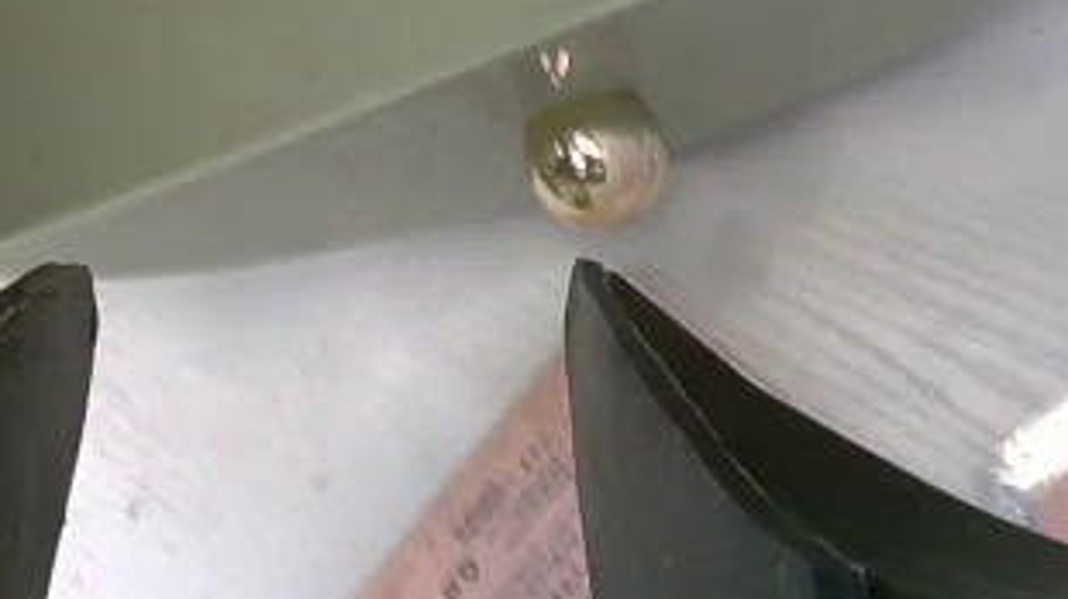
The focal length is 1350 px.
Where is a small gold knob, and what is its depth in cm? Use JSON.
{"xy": [594, 146], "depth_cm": 20.9}
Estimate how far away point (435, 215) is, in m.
0.247
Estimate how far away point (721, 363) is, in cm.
11.2
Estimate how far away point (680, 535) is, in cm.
9.4
